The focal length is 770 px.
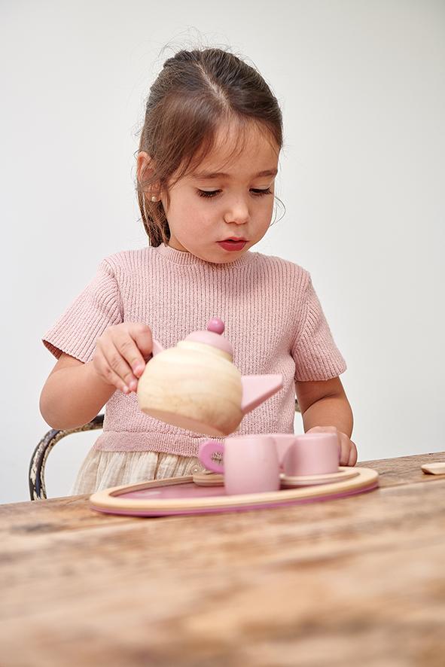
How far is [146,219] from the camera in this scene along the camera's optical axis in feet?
4.08

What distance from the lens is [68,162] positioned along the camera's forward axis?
2.43 meters

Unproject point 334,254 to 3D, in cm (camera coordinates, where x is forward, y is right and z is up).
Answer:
(270, 39, 27)

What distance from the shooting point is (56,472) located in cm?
239

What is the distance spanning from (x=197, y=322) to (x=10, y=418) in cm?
136

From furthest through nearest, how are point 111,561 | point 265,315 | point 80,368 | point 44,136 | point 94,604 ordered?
point 44,136
point 265,315
point 80,368
point 111,561
point 94,604

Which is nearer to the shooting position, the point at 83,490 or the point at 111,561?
the point at 111,561

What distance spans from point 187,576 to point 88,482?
77cm

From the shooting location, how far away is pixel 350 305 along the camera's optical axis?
8.85 feet

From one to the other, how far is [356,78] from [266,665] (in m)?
2.73

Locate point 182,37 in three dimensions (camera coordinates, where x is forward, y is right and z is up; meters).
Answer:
(2.58, -0.13, 0.99)

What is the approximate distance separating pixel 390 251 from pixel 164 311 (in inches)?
69.9

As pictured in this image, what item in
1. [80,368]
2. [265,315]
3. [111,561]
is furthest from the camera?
[265,315]

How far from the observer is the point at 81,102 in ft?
8.00

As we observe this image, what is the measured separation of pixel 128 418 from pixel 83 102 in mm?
1627

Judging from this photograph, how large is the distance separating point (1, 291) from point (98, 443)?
1336 millimetres

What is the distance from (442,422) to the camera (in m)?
2.77

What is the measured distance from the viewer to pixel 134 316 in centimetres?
112

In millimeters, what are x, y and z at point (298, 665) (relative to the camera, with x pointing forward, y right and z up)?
(252, 25, -108)

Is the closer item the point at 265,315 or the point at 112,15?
the point at 265,315

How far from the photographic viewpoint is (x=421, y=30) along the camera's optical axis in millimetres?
2832

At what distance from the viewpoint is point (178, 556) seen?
0.41m

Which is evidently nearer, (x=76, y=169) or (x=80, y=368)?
(x=80, y=368)
